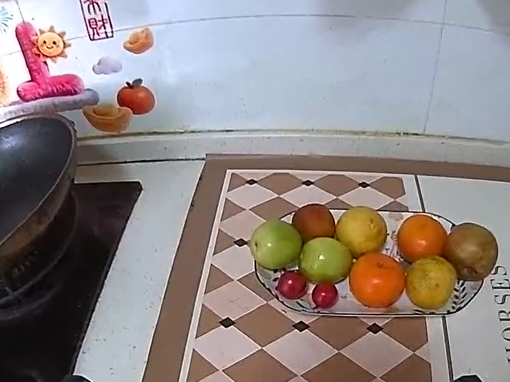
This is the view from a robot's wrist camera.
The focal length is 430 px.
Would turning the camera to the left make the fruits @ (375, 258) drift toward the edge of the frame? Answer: Yes
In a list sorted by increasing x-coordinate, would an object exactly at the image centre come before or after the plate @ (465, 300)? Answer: Before
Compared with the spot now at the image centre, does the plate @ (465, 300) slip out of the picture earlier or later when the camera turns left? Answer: Earlier
